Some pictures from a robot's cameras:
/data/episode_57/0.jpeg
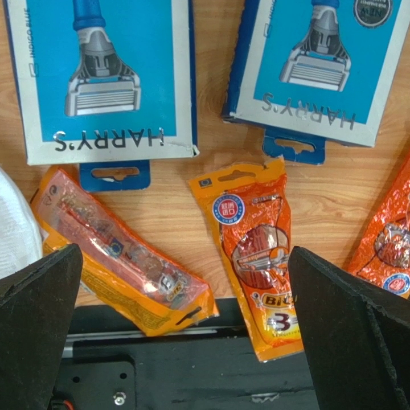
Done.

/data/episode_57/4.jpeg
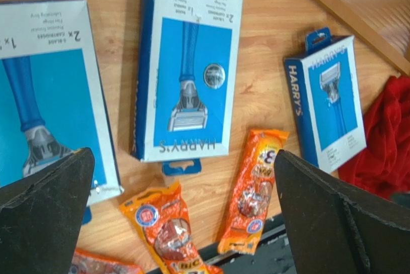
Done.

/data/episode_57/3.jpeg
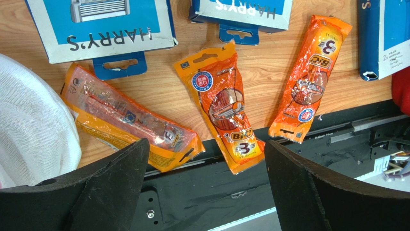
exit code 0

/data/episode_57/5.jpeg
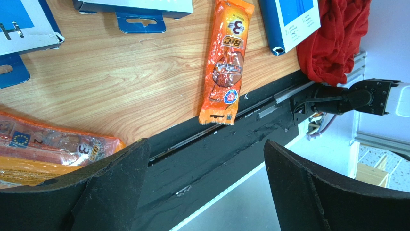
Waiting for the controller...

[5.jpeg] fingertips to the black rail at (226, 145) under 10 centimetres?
no
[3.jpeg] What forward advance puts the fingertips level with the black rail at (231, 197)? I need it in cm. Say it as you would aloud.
three centimetres
